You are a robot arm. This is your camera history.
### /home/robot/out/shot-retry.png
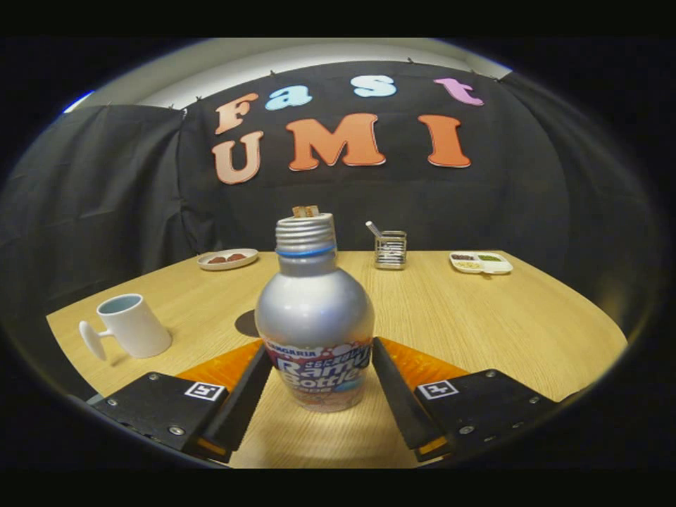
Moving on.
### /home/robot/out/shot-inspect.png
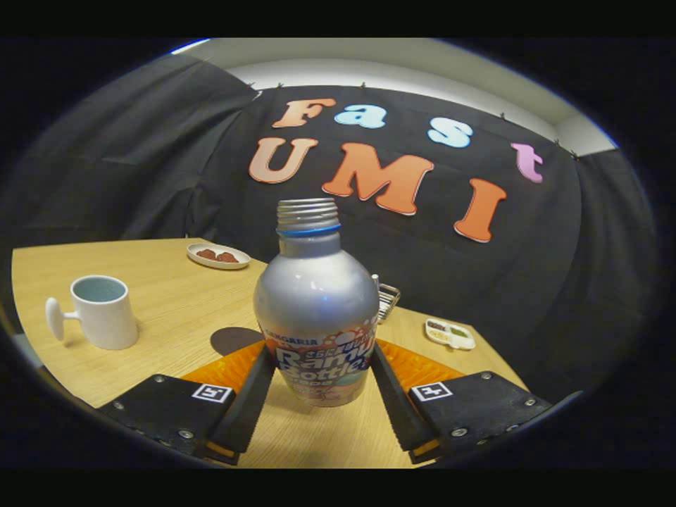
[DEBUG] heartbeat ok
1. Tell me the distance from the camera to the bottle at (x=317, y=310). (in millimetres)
93 mm.
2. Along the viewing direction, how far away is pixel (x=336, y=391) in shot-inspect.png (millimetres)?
Roughly 118 mm from the viewpoint.
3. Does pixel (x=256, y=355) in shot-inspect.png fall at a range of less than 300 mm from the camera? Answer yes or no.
Yes.
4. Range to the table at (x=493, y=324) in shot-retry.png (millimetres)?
Somewhere near 258 mm.
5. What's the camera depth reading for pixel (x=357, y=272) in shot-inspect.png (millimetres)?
I'd say 108 mm.
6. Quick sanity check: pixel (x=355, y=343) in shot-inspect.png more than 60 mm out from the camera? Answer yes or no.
Yes.
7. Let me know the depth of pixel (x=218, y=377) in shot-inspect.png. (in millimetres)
Depth: 83 mm.
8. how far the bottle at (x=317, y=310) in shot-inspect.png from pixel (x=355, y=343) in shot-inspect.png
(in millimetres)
It comes to 32 mm.
